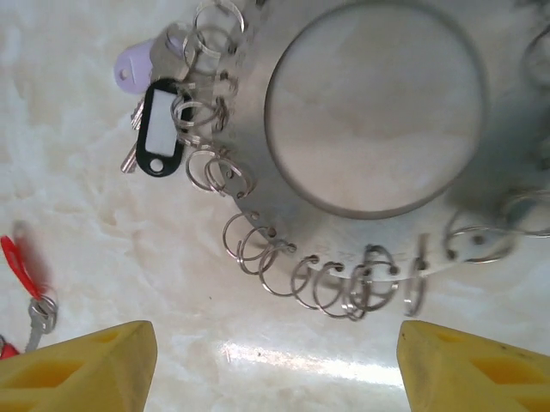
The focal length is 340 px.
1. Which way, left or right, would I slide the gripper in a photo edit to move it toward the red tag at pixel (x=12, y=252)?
left
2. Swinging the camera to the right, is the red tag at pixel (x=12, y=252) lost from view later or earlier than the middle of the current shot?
earlier
